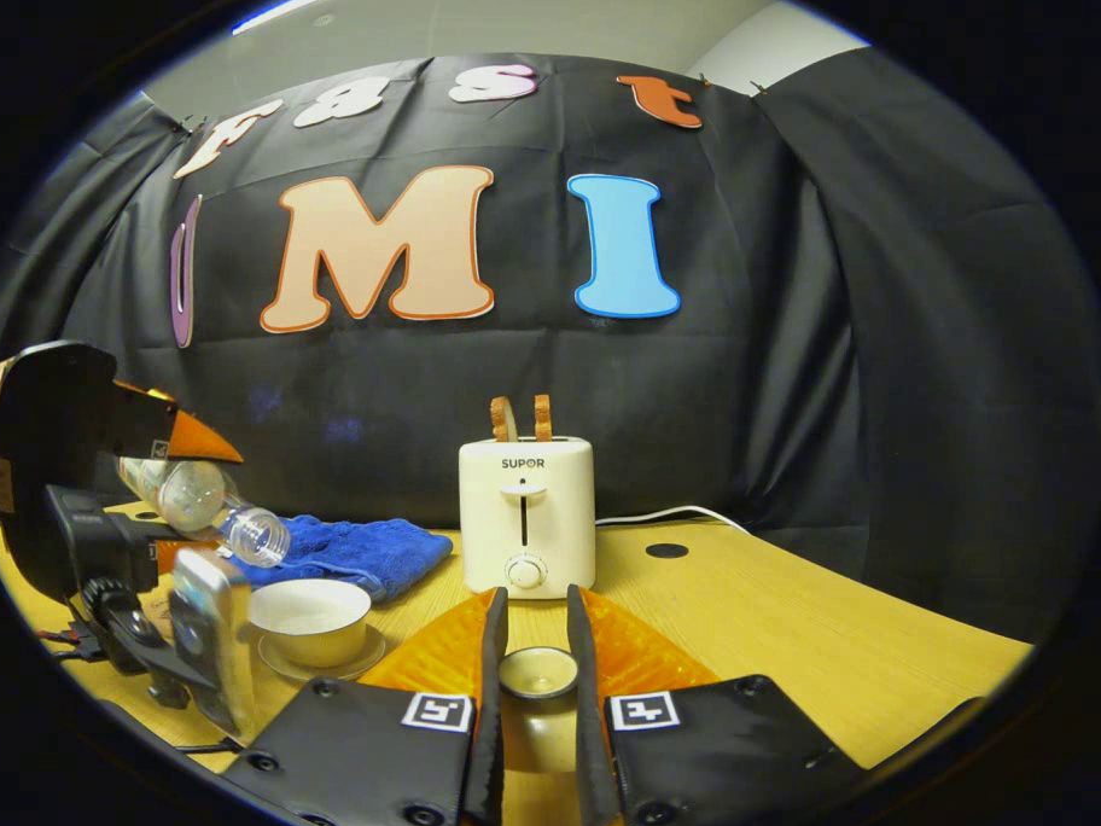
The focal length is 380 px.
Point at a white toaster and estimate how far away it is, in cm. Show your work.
Position in the image: (526, 478)
Edge pixels: (460, 520), (592, 516)
Size in pixels = sqrt((592 - 460)**2 + (520 - 516)**2) = 132 px
Real size ~ 12.6 cm
Distance from the camera = focal length * real size / size in pixels = 380 * 12.6 / 132 = 36.3 cm
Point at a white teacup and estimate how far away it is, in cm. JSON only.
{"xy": [307, 611], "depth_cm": 20.0}
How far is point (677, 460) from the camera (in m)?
0.58
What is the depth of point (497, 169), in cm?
53.7
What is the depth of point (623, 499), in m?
0.59
